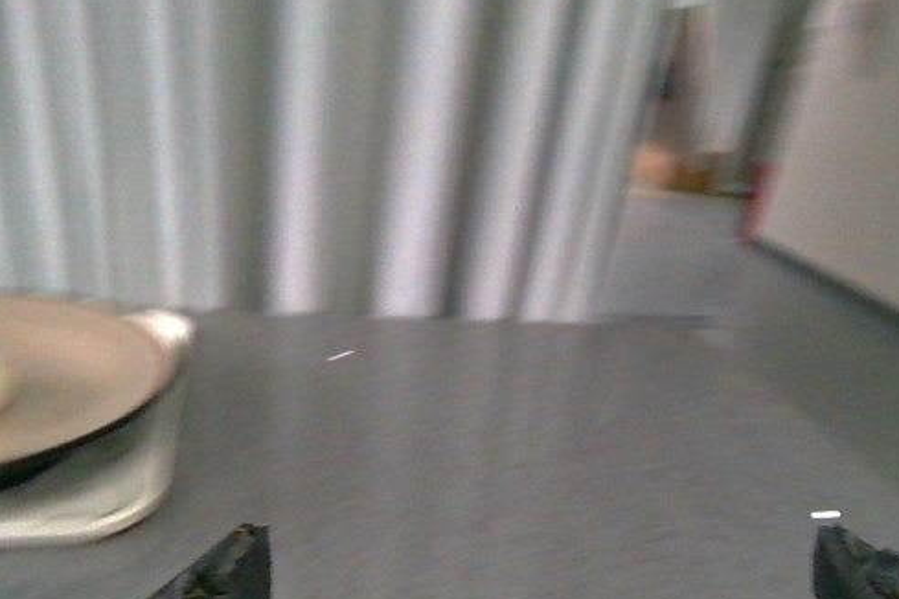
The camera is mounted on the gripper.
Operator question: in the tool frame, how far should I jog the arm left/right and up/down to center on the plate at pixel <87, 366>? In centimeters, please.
The gripper should go 24.6 centimeters left and 14.7 centimeters down.

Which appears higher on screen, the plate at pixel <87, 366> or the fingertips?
In the 2D image, the plate at pixel <87, 366> appears higher than the fingertips.

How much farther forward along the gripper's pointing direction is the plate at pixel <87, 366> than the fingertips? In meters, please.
0.318 meters more.

